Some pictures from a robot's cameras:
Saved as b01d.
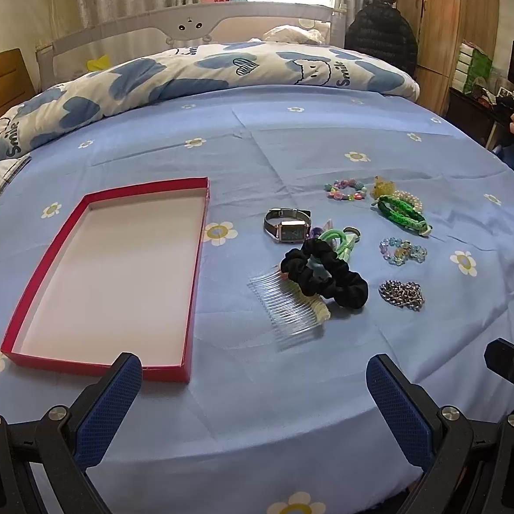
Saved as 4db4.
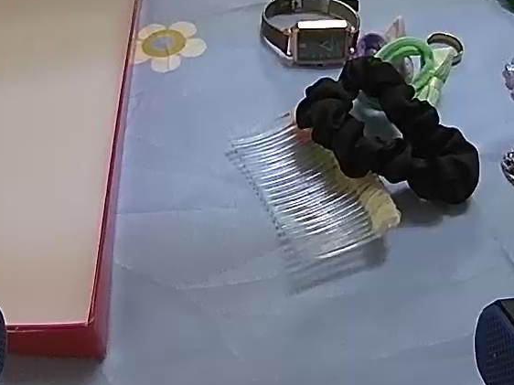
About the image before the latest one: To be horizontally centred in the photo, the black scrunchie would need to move left.
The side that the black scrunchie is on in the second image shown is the right.
